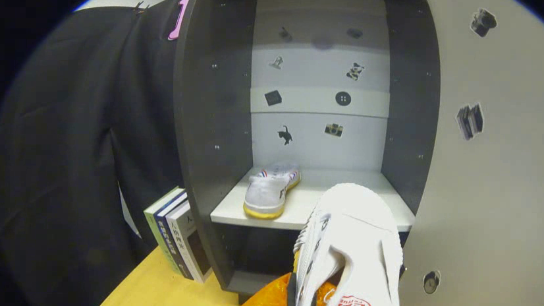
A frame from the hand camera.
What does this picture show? A white shoe is held in front of an open cabinet, where another shoe sits on a shelf.
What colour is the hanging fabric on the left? Black
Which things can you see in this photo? There are two shoes, a cabinet with small stickers, some books, dark hanging fabric and a yellow surface.
quick check: the open shoe cabinet @ column 207, row 142 or the spot at pixel column 232, row 226 closer to cam? The open shoe cabinet @ column 207, row 142, by the look of it.
